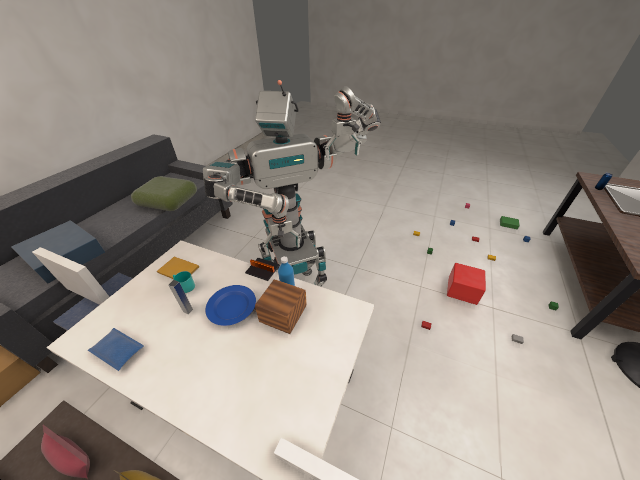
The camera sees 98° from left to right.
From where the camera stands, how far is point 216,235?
3.107 m

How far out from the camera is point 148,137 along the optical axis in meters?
3.013

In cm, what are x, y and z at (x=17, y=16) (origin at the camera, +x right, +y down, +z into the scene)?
(-233.3, -172.4, 213.2)

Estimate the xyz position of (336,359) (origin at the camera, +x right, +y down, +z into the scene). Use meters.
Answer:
(0.075, 0.541, 1.251)

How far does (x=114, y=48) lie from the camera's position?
2.774m

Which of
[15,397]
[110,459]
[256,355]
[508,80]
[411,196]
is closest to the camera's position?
[256,355]

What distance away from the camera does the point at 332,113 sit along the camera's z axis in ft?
21.529

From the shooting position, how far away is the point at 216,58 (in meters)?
3.951

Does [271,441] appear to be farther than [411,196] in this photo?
No

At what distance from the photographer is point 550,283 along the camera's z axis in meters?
2.534

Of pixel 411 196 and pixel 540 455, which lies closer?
pixel 540 455

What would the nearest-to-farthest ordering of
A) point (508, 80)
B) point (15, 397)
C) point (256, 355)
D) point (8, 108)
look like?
point (256, 355)
point (15, 397)
point (8, 108)
point (508, 80)

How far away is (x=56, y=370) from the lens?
1.966 m

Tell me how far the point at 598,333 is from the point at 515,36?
17.430ft

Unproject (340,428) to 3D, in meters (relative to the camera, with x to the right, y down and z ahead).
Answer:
(0.125, 1.146, 1.681)

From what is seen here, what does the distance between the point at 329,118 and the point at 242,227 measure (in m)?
4.175

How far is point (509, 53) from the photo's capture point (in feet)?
16.651

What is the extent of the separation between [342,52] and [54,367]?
22.953 ft

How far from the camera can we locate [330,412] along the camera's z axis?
1.089 meters

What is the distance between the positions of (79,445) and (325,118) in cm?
630.5

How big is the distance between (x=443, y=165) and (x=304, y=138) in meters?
3.484

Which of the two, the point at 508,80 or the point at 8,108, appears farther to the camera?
the point at 508,80

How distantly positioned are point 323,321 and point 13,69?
3.106 metres
